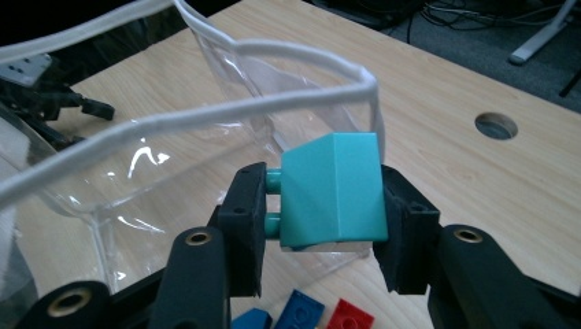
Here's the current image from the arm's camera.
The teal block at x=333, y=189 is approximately 0.032 meters in width.
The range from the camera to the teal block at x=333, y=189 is 0.086 meters.
